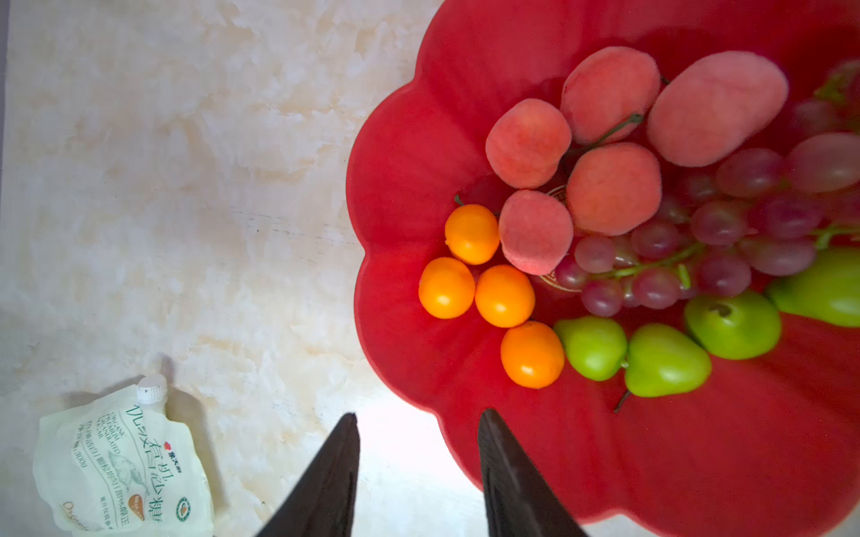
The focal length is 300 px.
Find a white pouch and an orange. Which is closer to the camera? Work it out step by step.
White pouch: pixel (118, 470), depth ≈ 29.8 cm
Orange: pixel (503, 293), depth ≈ 16.3 cm
Comparison: 16.3 < 29.8
Closer to the camera: orange
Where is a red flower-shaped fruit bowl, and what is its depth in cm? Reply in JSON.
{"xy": [736, 459], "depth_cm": 12.8}
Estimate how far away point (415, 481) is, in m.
0.21
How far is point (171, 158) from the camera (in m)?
0.28
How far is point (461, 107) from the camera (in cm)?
17.1
